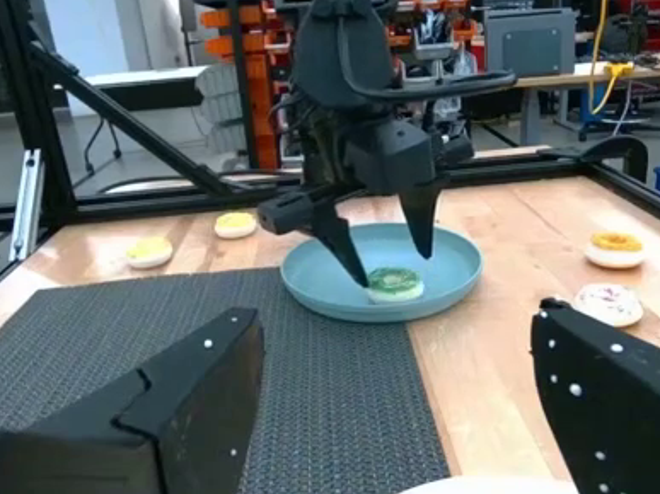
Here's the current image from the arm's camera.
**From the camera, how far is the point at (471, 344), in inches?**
15.7 in.

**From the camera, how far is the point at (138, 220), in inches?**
28.8 in.

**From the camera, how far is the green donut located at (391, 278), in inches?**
19.2 in.

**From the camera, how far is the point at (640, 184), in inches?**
25.2 in.

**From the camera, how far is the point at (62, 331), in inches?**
18.8 in.

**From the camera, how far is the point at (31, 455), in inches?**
1.6 in.

